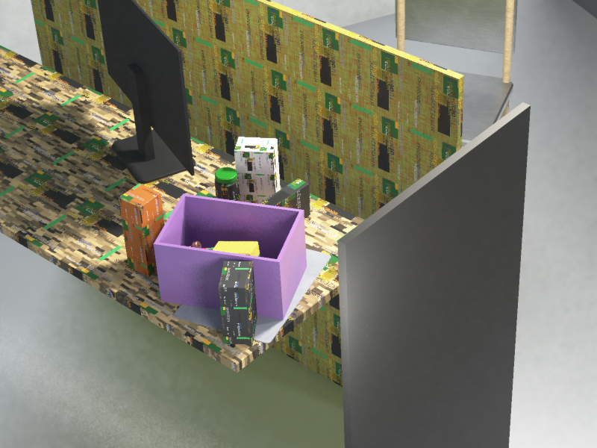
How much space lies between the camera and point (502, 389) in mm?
3454

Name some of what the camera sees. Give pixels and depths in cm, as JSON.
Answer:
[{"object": "monitor", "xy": [148, 90], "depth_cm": 364.8}, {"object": "box", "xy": [257, 168], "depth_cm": 355.1}]

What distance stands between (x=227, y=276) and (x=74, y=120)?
1057mm

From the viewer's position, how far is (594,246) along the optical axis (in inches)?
191.97

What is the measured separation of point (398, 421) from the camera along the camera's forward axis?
3.093 meters

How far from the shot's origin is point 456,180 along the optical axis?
9.445 ft

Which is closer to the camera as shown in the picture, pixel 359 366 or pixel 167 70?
pixel 359 366

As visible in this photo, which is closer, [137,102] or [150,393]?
[137,102]

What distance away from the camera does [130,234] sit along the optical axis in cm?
336.0

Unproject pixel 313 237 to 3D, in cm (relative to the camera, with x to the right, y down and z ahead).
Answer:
(3.6, 3.4, 350.1)

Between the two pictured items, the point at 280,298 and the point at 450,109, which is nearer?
the point at 280,298

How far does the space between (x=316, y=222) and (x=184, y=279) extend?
1.435 feet

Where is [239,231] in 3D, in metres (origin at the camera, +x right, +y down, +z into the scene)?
(-0.140, 0.017, 3.388)

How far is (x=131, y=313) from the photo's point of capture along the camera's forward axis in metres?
4.700

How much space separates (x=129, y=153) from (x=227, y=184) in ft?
1.340

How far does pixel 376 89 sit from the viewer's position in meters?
3.609

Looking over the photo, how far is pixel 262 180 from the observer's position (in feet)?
11.716

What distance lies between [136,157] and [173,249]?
2.109 feet
